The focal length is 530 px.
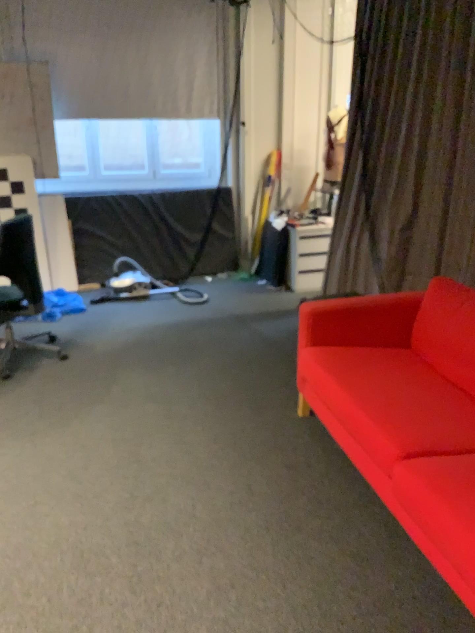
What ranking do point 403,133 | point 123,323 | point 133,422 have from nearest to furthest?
1. point 133,422
2. point 403,133
3. point 123,323

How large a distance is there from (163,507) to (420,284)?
6.99 feet

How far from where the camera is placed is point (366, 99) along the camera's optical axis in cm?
371

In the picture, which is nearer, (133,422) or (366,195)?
(133,422)

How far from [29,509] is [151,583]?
2.22 ft

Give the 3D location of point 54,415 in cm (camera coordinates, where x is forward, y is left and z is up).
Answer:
(290, 99, -58)

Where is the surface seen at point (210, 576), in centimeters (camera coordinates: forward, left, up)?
(186, 9, -93)

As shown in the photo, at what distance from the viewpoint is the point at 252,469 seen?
2.43 m

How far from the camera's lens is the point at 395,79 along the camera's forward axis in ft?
11.2

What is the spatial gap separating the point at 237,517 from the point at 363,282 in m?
2.16

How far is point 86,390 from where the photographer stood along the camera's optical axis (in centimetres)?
317

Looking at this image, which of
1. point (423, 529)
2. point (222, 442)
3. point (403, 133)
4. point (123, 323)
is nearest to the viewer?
point (423, 529)

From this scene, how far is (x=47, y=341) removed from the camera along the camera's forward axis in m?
3.88

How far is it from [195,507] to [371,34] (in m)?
3.25

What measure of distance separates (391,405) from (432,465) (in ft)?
1.21

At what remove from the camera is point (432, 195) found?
10.6 feet

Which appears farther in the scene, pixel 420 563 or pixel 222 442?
pixel 222 442

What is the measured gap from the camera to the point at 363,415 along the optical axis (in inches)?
82.4

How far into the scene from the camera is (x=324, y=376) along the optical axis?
2408mm

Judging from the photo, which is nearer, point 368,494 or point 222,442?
point 368,494

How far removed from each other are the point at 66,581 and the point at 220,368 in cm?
176

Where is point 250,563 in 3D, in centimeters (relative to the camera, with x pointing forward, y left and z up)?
(191, -5, -91)

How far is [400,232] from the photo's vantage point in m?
3.45
